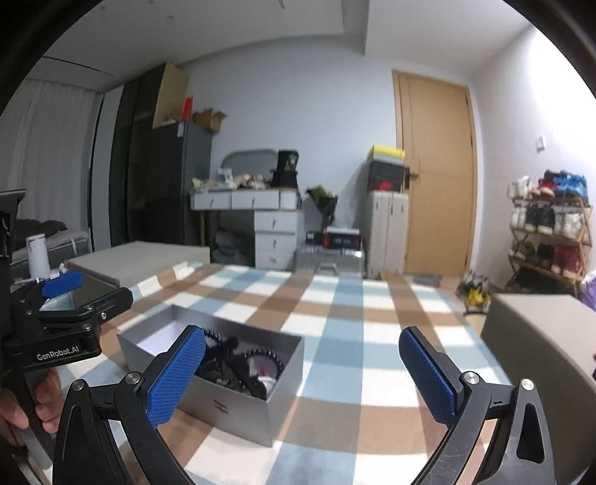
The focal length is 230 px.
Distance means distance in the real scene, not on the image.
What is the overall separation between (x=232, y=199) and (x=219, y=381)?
5.694ft

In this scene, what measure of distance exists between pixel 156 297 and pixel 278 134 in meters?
2.07

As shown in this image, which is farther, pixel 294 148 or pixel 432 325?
pixel 294 148

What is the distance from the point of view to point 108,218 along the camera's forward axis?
2153mm

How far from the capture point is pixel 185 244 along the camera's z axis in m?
1.94

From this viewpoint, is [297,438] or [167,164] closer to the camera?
[297,438]

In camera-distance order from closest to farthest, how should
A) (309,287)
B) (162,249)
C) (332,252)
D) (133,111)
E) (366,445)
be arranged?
1. (366,445)
2. (309,287)
3. (162,249)
4. (332,252)
5. (133,111)

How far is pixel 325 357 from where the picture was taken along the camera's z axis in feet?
0.90

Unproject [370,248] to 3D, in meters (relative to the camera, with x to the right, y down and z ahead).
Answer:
(0.527, 0.038, 1.628)

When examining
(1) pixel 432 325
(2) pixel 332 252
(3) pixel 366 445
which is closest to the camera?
(3) pixel 366 445

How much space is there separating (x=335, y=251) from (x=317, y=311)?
3.602 feet

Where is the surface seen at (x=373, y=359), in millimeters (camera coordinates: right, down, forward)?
(98, 152, 265)

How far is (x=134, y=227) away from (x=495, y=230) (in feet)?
12.02

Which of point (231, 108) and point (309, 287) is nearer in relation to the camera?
point (309, 287)

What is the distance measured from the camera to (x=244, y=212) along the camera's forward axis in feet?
7.34

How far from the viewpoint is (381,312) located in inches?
15.73

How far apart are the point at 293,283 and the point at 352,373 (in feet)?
1.10

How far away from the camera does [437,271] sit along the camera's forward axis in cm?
205.4

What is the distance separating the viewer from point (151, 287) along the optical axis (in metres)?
0.45

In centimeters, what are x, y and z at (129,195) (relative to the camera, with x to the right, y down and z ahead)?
(-186.9, -55.3, 205.1)

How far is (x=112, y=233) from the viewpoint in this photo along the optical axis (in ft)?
7.17

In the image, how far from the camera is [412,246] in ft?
6.82

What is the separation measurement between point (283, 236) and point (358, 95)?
5.201 ft
